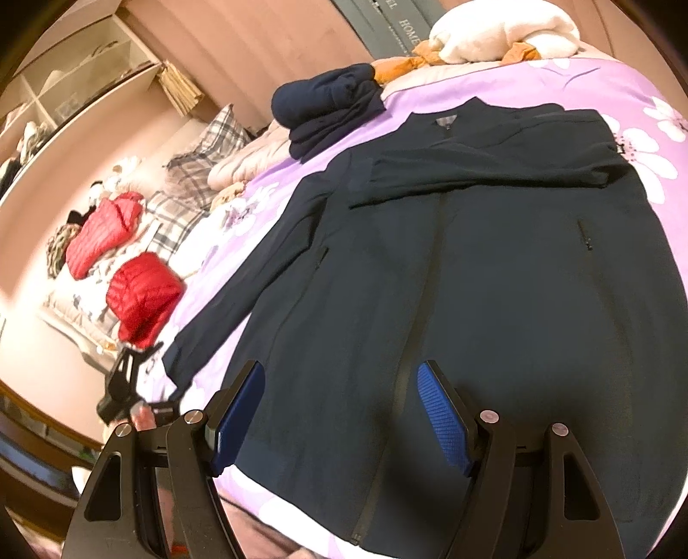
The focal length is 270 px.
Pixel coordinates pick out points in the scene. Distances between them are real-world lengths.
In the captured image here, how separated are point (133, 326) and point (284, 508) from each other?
1.988ft

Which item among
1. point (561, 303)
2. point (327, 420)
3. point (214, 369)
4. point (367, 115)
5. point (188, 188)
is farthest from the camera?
point (188, 188)

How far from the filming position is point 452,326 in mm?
189

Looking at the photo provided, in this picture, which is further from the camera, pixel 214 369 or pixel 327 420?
pixel 214 369

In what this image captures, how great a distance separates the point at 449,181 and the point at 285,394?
29.9cm

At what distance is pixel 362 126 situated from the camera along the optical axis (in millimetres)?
580

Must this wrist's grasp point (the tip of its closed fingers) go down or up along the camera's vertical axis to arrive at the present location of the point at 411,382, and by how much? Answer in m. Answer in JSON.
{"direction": "down", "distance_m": 0.027}

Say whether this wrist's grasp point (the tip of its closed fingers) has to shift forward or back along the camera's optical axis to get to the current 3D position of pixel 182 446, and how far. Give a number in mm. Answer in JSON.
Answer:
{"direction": "back", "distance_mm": 72}

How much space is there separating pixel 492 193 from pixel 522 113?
0.245m

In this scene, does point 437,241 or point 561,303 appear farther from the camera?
point 437,241

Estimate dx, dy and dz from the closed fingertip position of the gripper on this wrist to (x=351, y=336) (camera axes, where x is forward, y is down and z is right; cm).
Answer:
(10.8, 0.1, 0.7)

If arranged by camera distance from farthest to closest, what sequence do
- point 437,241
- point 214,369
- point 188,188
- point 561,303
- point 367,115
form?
point 188,188 > point 367,115 > point 214,369 > point 437,241 > point 561,303

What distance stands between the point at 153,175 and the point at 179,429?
1450mm

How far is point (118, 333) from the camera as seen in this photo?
1.937ft

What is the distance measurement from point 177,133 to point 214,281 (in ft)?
4.562

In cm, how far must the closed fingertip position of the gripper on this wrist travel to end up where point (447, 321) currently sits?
10.4

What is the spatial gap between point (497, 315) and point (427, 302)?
62mm

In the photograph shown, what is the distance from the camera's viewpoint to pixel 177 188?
88.6 cm

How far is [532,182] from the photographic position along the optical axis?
21.2 cm

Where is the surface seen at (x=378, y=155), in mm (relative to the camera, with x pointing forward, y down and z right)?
(366, -213, 54)

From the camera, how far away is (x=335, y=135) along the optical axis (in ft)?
1.990

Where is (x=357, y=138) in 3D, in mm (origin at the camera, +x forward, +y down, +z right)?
(580, -387, 36)

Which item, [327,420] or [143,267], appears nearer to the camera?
[327,420]

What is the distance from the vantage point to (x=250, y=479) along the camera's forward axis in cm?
19.3

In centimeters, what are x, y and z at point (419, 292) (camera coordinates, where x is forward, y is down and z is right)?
(22.7, -0.1, 6.7)

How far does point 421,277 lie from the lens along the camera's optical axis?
236 millimetres

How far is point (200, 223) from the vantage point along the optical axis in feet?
2.510
